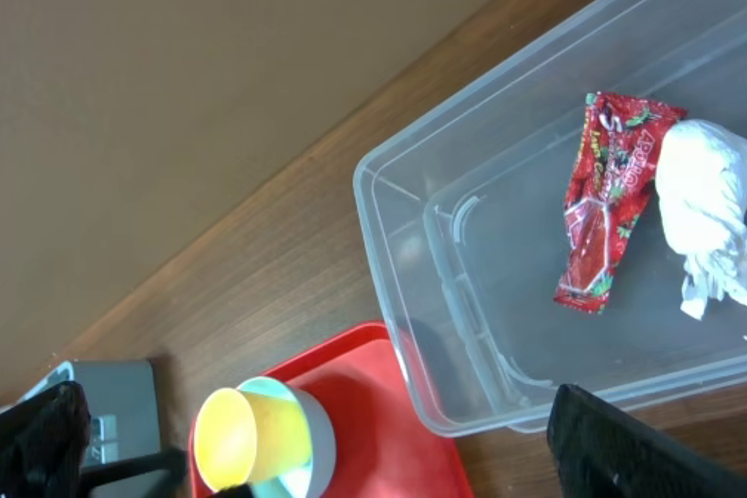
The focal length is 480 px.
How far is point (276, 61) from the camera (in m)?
0.411
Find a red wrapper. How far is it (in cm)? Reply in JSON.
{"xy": [605, 194], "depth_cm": 29.3}
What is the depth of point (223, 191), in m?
0.552
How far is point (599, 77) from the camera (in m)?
0.300
